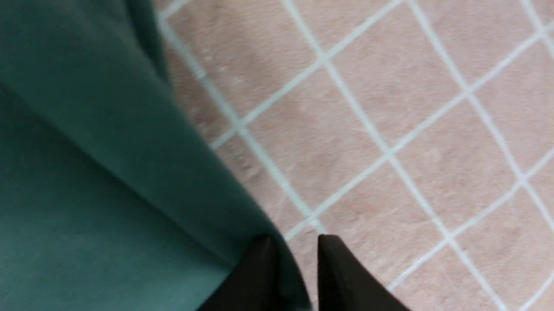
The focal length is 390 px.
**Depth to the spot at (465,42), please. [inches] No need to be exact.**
Looks like 7 in.

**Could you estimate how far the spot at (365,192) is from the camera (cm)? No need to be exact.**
That's 17 cm.

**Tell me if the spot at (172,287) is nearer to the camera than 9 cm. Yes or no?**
no

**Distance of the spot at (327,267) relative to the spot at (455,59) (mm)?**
They're about 118 mm apart.

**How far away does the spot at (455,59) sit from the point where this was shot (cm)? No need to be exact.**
About 17 cm from the camera.

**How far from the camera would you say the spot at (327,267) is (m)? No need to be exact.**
About 0.10 m.

